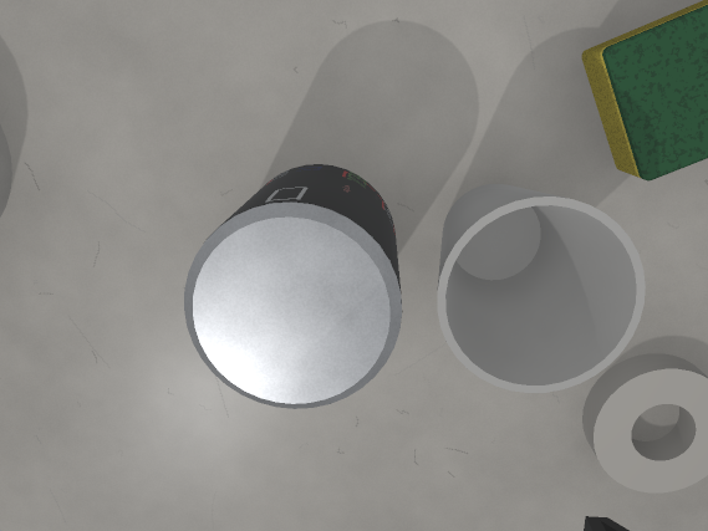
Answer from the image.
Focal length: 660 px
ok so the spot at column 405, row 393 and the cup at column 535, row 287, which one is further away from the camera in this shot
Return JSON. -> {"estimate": "spot at column 405, row 393"}
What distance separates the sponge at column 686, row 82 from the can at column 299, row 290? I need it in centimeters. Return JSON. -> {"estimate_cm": 18.0}
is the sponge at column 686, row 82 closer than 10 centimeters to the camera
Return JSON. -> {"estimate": false}
